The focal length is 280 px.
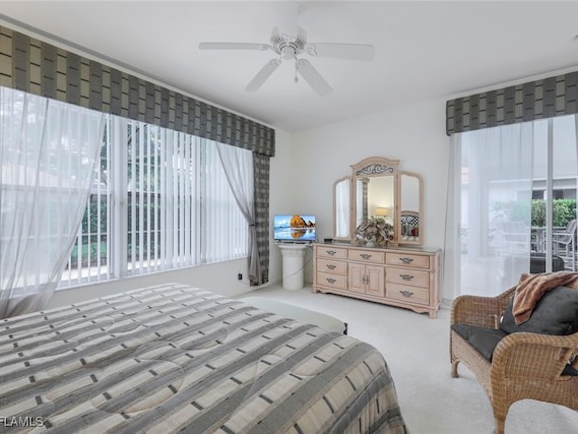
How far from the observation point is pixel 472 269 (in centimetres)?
337

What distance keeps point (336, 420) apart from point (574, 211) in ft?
11.0

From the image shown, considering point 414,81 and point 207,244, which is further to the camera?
point 207,244

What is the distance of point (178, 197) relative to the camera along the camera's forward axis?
3.53 m

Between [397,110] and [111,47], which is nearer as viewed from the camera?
[111,47]

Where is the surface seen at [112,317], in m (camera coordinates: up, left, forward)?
(-0.57, 0.99, 1.62)

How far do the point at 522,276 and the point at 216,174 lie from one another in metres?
3.50

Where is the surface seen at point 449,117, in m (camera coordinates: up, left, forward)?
(1.23, -1.98, 3.40)

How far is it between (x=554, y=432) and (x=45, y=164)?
403cm

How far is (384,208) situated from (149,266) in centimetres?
314

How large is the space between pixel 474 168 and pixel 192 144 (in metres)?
3.51

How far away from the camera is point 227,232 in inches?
162

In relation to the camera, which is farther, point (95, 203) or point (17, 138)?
point (95, 203)

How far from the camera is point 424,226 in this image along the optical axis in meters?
3.73

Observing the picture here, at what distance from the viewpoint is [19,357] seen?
1.19 meters

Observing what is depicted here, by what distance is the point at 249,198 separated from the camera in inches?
170

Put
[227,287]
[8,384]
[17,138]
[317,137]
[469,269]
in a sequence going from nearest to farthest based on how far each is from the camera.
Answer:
[8,384]
[17,138]
[469,269]
[227,287]
[317,137]

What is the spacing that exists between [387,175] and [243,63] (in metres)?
2.42

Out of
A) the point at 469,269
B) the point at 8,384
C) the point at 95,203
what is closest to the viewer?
the point at 8,384

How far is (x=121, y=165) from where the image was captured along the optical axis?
2.99 m

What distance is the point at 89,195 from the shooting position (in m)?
2.75

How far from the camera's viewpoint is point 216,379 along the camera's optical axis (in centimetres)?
102

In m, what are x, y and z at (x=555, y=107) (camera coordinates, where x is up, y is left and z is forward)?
(1.11, -2.70, 2.76)
